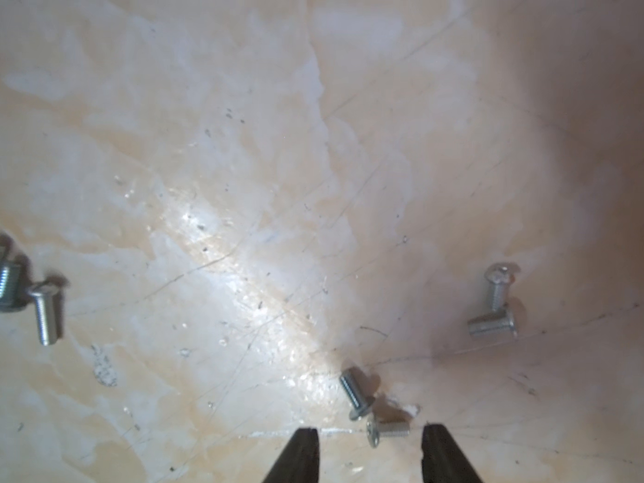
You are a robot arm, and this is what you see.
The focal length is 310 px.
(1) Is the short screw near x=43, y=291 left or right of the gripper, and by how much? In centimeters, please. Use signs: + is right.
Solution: -11.2
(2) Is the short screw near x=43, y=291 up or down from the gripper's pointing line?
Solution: up
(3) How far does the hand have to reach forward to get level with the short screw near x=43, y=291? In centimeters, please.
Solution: 3.0
